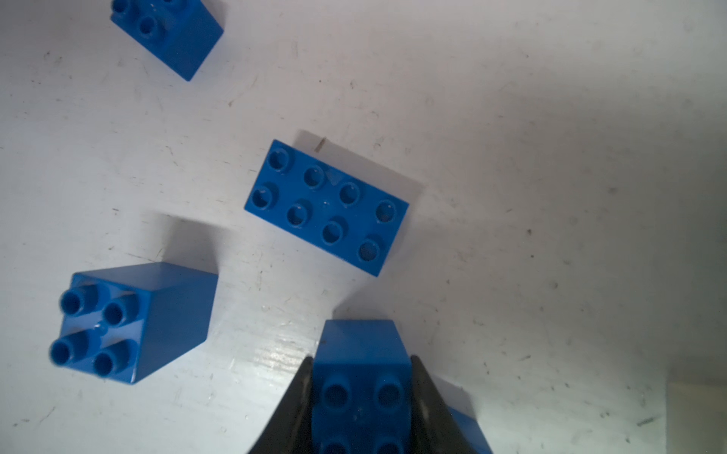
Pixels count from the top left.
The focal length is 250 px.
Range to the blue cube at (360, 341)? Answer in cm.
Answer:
9.4 cm.
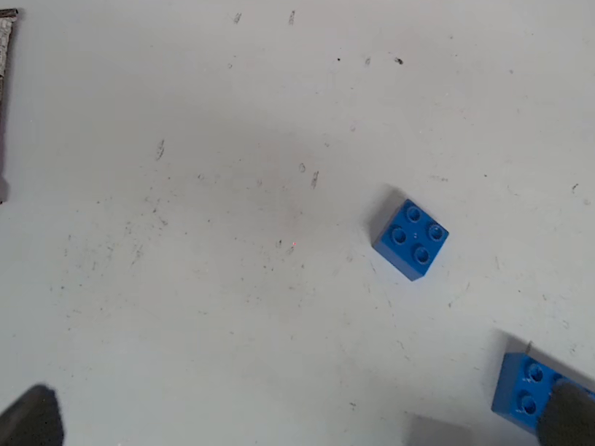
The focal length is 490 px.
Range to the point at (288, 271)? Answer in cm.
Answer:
30.0 cm.
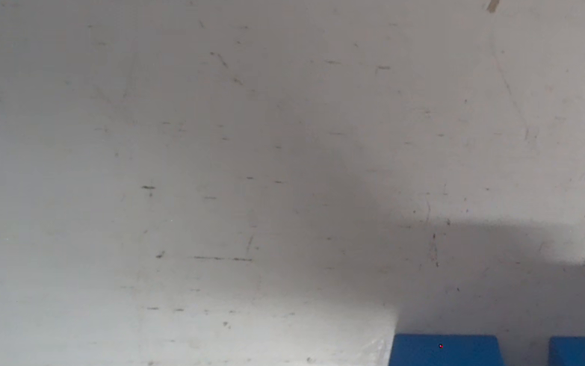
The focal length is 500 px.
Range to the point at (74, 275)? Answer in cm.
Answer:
17.2 cm.
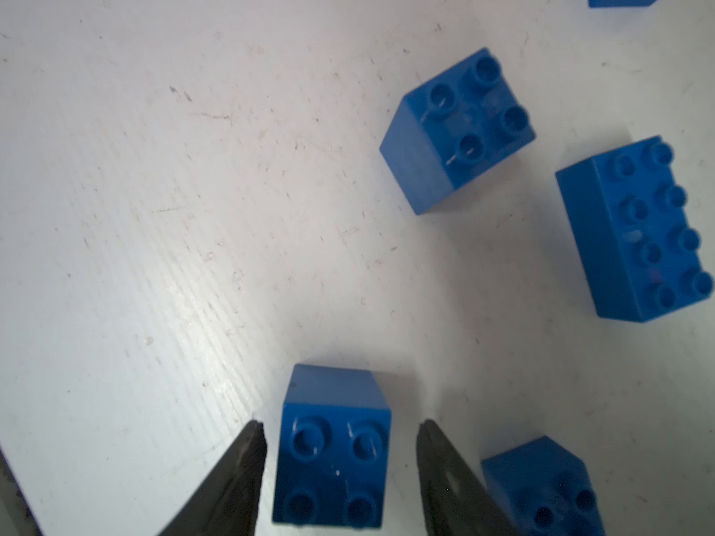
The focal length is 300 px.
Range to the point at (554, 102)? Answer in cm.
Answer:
14.1 cm.
